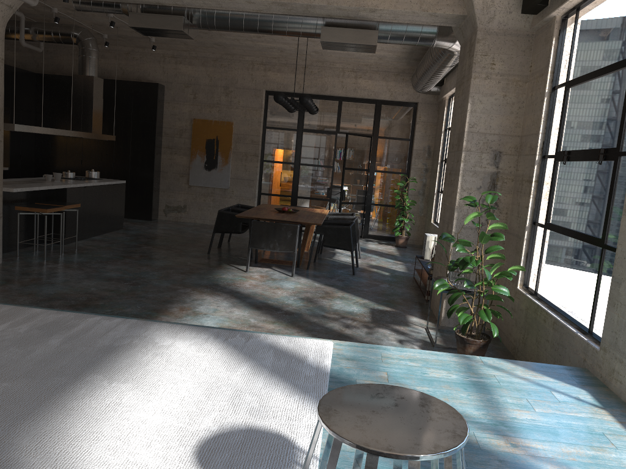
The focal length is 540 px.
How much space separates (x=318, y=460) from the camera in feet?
7.25

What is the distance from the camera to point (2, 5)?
20.8 ft

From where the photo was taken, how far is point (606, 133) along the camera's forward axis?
12.6 feet

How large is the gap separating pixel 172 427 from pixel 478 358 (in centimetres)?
213

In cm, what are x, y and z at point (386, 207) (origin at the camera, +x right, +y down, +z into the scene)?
(166, -62, 1234)

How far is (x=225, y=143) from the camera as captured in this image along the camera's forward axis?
12161 mm

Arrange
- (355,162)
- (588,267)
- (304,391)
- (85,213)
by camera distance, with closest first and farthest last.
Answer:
(304,391) → (588,267) → (85,213) → (355,162)

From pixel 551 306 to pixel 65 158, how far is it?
36.0 feet

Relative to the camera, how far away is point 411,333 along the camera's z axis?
18.3ft

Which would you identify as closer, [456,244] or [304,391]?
[304,391]

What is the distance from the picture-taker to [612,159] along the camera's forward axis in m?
3.69

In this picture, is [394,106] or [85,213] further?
[394,106]

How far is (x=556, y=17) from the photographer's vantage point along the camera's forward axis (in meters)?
4.90

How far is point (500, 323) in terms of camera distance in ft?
18.5

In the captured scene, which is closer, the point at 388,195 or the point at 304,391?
the point at 304,391

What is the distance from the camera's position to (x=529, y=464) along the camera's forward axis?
7.66 feet

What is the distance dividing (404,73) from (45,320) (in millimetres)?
9807

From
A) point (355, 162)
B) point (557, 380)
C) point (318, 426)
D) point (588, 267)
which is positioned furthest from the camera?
point (355, 162)

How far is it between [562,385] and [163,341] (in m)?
2.46

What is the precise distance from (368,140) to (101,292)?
758 cm

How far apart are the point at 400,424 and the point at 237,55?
11414 millimetres

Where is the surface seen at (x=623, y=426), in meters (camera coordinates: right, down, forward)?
(1.60, 0.99, 2.79)

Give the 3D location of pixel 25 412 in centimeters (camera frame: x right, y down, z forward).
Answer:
(-126, 78, 238)
